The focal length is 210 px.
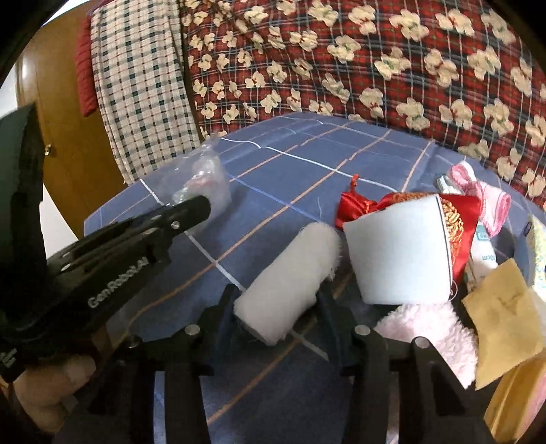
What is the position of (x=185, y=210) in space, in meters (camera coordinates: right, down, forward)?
(-0.058, -0.016, 0.125)

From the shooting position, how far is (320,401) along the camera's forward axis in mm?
85

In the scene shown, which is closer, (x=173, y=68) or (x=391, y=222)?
(x=391, y=222)

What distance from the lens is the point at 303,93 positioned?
473 millimetres

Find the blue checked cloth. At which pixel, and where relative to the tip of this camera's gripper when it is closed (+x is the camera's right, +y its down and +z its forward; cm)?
(307, 170), offset (3.9, -11.8, 12.4)

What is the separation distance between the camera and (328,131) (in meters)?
0.36

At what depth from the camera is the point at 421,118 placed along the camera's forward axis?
0.30 m

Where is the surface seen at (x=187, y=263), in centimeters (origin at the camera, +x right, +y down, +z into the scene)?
(-7.4, 2.4, 16.5)

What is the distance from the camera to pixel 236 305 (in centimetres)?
9.7

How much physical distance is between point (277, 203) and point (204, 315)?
14.6 centimetres

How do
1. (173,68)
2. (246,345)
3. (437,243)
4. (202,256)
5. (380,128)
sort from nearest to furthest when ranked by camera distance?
(437,243) < (246,345) < (202,256) < (380,128) < (173,68)

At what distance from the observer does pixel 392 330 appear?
85 millimetres

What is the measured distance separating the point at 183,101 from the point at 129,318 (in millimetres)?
843

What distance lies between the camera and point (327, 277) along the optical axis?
116 millimetres

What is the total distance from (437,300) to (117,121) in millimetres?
1001

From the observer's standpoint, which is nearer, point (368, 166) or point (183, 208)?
point (183, 208)

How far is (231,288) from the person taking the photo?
11.0cm

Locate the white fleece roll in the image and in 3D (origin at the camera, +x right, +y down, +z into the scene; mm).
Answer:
[290, 283], at (7, 23, 100)

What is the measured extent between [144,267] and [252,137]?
13.93 inches
